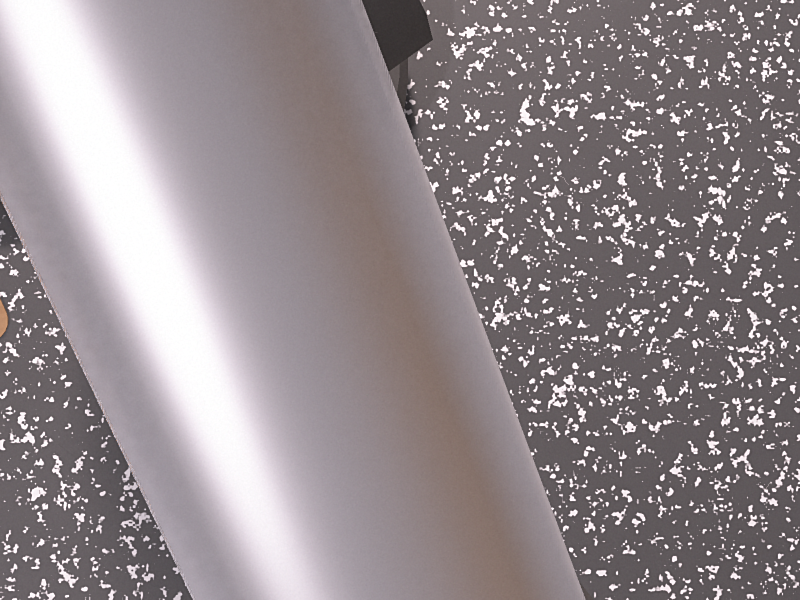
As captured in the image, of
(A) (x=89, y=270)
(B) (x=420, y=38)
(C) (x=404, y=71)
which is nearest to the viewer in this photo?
(A) (x=89, y=270)

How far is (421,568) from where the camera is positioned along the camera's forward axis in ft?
0.938

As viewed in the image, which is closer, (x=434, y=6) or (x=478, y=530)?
(x=478, y=530)

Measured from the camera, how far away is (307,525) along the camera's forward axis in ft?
0.916

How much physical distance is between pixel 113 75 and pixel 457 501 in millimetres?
109

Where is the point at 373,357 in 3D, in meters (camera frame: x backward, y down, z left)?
(-0.275, 0.011, 0.005)

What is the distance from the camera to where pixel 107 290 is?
268mm

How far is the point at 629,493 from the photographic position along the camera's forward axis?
0.684 metres

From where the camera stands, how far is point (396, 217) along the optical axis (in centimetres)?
27.9

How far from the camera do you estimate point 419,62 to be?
0.693 m

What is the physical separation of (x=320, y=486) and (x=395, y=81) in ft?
1.327

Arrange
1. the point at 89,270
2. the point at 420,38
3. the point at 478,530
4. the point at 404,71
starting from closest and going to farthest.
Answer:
the point at 89,270 → the point at 478,530 → the point at 420,38 → the point at 404,71

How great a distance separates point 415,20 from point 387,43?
14 millimetres

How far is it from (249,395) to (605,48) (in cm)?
46.6

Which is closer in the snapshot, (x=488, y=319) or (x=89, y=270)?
(x=89, y=270)

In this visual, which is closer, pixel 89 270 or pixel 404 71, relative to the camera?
pixel 89 270

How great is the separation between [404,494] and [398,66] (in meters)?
0.403

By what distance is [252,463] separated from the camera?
0.276 m

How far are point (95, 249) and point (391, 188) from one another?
0.192ft

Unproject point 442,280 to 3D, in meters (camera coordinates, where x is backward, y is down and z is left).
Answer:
(-0.291, -0.004, -0.009)

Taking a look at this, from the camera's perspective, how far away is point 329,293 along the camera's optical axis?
26.9 centimetres

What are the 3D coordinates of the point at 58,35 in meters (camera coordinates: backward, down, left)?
(-0.248, -0.046, 0.060)

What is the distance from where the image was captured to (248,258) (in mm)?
263
